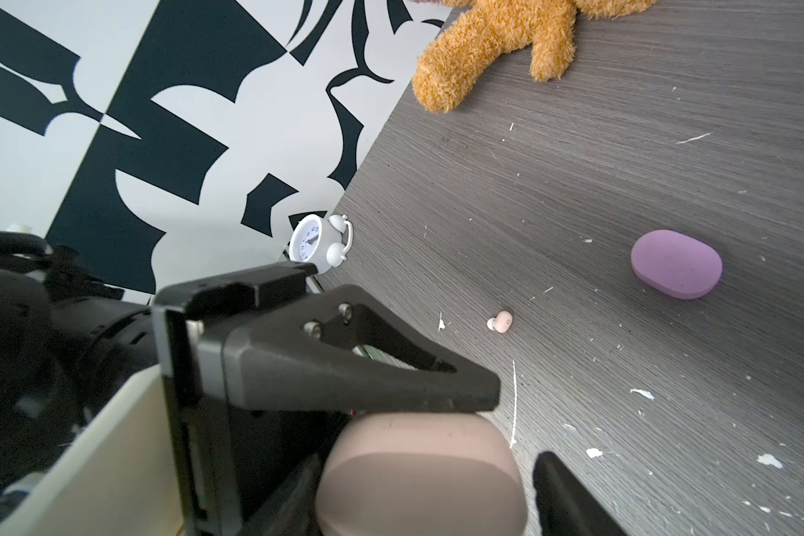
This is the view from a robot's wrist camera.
1. Would shifting the white scraps seen at (642, 392) to the left, in the camera's view, reduce its clearance from the peach earbud seen at (501, 322)?
yes
2. Should a stitched panorama frame go on the right or left edge to reveal more space on the peach earbud seen at (501, 322)'s side of the gripper?
right
